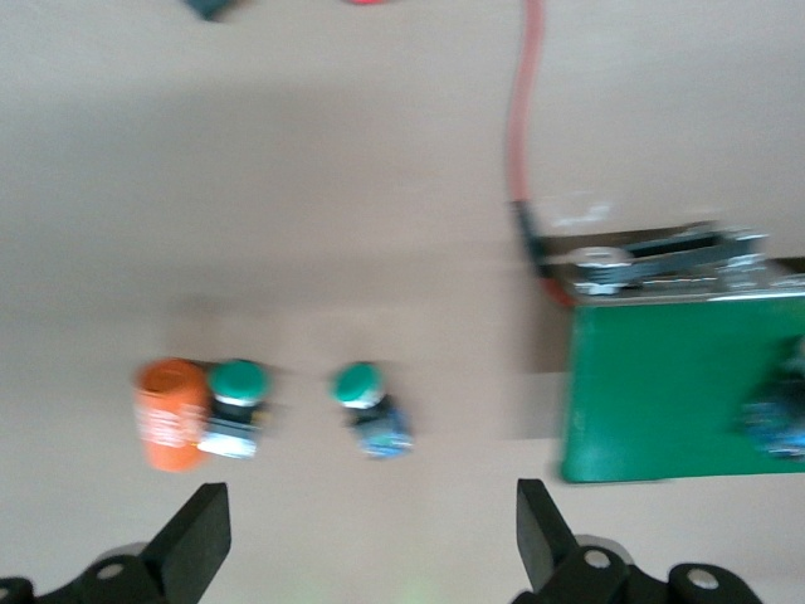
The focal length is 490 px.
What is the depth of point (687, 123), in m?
0.304
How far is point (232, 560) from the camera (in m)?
0.505
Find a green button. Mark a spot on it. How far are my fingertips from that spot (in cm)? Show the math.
Where the fingertips would meet: at (375, 491), depth ≈ 16.4 cm
Green button: at (244, 380), depth ≈ 37.0 cm
Forward = object depth − fingertip depth = 37.0 − 16.4 = 20.6 cm
Right of the fingertips ≈ -11.3 cm
Down from the fingertips ≈ -0.7 cm
Distance = √(forward² + right² + down²) = √(20.6² + (-11.3)² + (-0.7)²) = 23.5 cm
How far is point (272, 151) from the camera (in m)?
0.309
